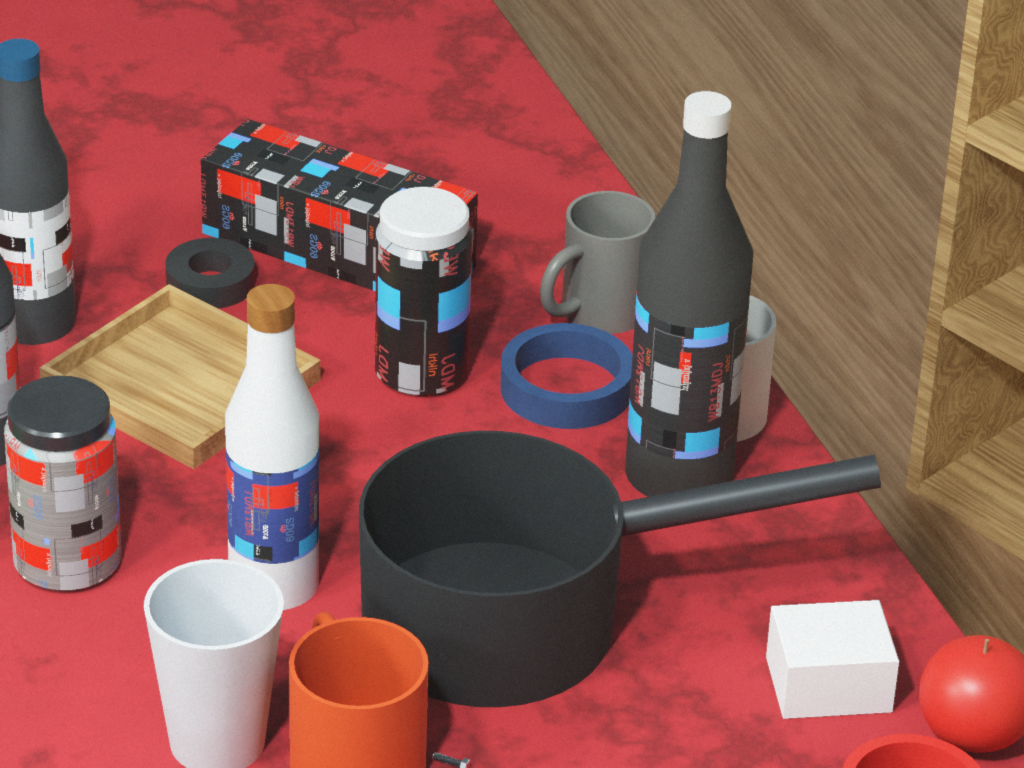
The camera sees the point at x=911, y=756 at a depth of 2.13 m.
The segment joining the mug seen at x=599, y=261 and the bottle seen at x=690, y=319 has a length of 0.23 m.
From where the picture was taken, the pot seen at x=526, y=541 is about 2.29 m away.
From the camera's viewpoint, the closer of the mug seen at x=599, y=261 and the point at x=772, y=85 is the mug seen at x=599, y=261.
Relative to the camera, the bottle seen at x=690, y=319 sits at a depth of 2.25 m.
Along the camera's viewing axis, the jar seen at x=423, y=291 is 2.37 m out.
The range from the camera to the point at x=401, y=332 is 2.40 m.
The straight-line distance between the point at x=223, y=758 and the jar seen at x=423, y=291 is 0.42 m.
